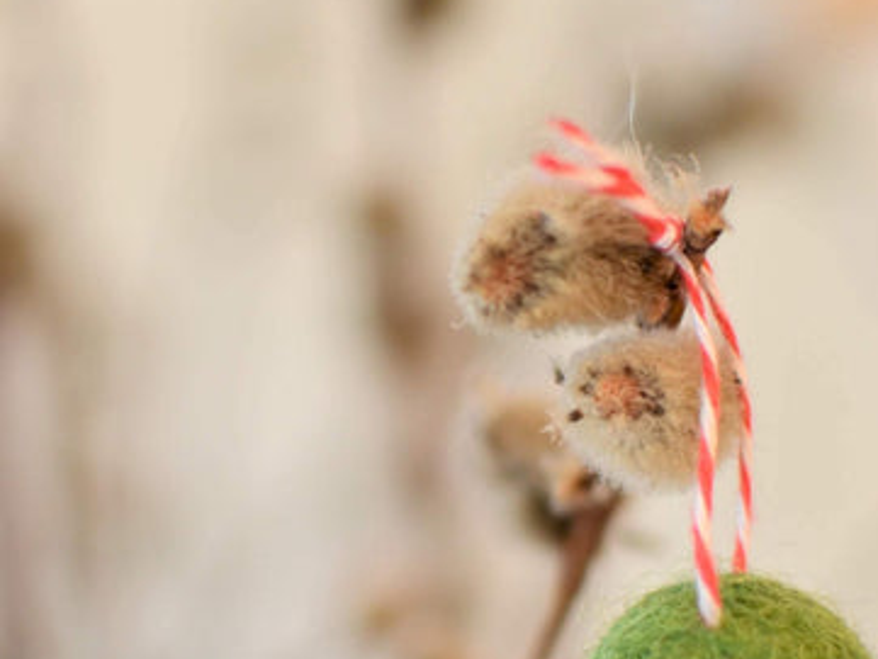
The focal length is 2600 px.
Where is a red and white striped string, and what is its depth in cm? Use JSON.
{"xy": [701, 310], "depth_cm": 19.4}
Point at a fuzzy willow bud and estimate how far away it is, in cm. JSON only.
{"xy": [563, 266], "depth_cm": 20.0}
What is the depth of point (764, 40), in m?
0.347
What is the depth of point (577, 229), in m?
0.200
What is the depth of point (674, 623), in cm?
19.3
